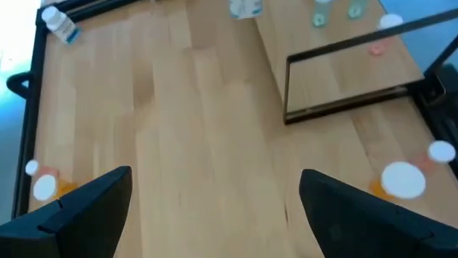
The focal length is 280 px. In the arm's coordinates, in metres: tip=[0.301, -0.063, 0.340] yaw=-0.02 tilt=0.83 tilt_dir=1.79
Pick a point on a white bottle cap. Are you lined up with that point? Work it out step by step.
White bottle cap: pixel (403, 177)
Going straight down, the gripper lands at: (258, 246)
Gap right in the picture ≈ 0.186 m
Gap up in the picture ≈ 0.068 m
Picture right, in the arm's axes = (cos(yaw), sin(yaw)) = (cos(-0.02), sin(-0.02)) = (1.000, -0.020)
Picture up, in the arm's axes = (-sin(yaw), cos(yaw)) = (0.020, 1.000)
Move = gap right · picture right + gap up · picture up = 0.186 · (1.000, -0.020) + 0.068 · (0.020, 1.000) = (0.187, 0.064) m
New position = tip + move = (0.301, -0.063) + (0.187, 0.064) = (0.488, 0.001) m
Length of the move = √(0.187² + 0.064²) = 0.198 m
Lined up (within 0.02 m)? 0.198 ≥ 0.02, so no
